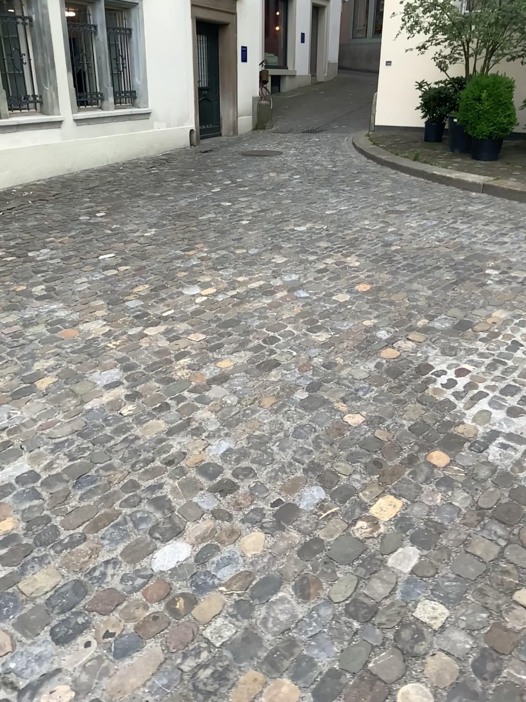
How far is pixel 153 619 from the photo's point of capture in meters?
1.67

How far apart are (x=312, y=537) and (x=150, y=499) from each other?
601mm

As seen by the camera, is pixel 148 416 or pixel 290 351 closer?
pixel 148 416

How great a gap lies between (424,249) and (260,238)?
4.43 ft

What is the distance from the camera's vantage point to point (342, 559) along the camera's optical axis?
1.86 meters

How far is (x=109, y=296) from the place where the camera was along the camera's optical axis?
3.84 metres

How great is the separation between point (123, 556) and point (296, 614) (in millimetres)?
584

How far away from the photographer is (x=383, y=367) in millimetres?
2961

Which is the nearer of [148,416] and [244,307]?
[148,416]

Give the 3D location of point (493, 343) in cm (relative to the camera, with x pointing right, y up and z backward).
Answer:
(126, 0, -319)

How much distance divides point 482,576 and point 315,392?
1.16m

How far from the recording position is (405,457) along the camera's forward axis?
232cm

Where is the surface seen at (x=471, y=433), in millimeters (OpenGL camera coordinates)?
(881, -378, -2457)

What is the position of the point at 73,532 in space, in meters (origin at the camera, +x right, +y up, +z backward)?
(-0.63, -0.64, -1.97)

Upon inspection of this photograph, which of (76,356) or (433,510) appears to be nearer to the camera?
(433,510)

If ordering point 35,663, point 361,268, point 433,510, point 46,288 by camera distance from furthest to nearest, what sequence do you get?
point 361,268 → point 46,288 → point 433,510 → point 35,663

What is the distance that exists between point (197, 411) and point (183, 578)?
3.05ft

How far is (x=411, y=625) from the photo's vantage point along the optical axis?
1.64 meters

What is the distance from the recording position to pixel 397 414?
2.59m

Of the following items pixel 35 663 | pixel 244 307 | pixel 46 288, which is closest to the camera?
pixel 35 663

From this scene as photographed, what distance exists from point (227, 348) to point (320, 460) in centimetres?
105

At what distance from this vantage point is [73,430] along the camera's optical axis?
249 cm

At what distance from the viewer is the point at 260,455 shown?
2.34 meters
